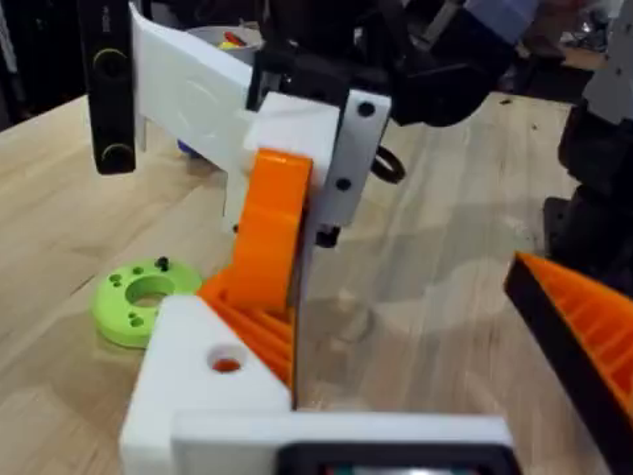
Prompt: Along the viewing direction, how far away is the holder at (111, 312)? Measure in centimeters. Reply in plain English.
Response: Its depth is about 35.7 cm.

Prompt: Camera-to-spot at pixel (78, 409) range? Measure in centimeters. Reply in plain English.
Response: Close to 30.9 cm.

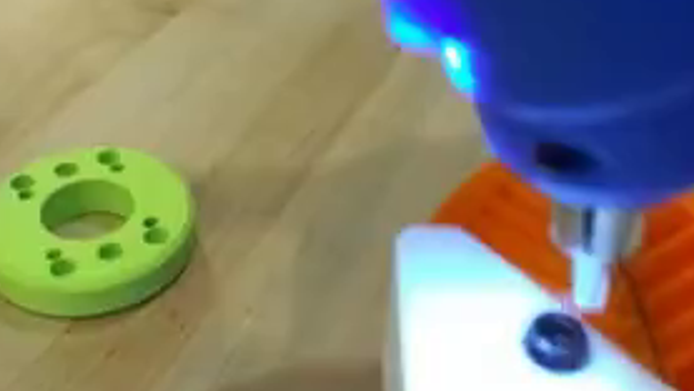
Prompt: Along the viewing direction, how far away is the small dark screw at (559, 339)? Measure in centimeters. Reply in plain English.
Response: Its depth is about 11.3 cm.

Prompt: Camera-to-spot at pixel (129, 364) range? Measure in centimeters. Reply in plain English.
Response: Close to 35.2 cm.

